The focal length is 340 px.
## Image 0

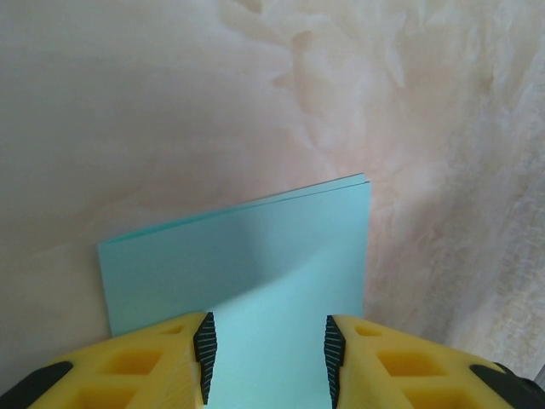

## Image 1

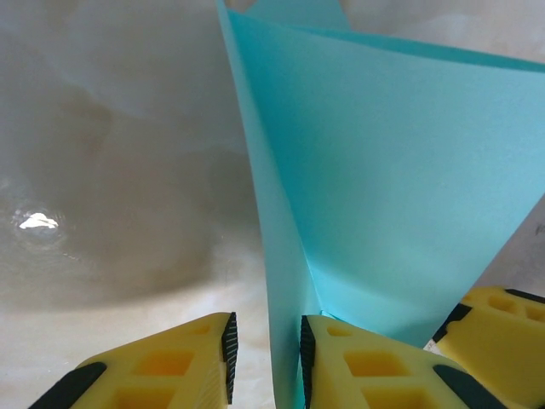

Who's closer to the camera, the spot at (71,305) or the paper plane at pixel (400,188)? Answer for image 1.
Going with the spot at (71,305).

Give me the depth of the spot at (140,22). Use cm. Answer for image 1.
The depth is 6.7 cm.

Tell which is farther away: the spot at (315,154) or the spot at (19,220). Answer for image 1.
The spot at (315,154) is further away.

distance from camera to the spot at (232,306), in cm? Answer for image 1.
11.2 cm.

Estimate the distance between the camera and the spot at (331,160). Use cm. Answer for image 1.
Its depth is about 9.9 cm.

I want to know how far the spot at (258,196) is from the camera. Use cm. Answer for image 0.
I'd estimate 9.7 cm.

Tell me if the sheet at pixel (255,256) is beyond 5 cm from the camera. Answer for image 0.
yes

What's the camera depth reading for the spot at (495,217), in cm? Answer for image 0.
22.2 cm, roughly.

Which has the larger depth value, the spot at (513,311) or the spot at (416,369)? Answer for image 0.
That would be the spot at (513,311).

